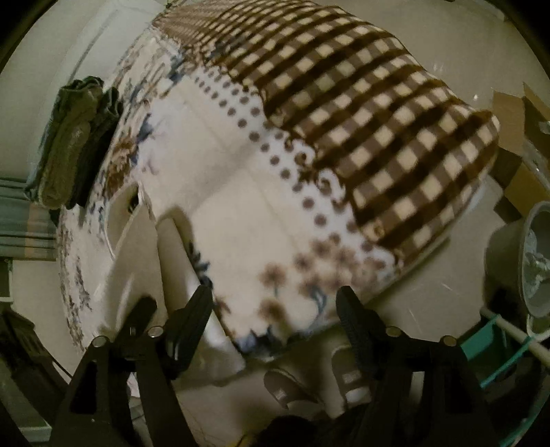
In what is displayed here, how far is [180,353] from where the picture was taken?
0.222 feet

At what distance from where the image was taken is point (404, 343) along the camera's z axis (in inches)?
2.50

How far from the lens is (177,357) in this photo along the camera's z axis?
0.216 feet

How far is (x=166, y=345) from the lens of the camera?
6.9cm

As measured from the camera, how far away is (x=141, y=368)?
0.178 feet

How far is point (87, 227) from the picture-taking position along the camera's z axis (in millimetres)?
468
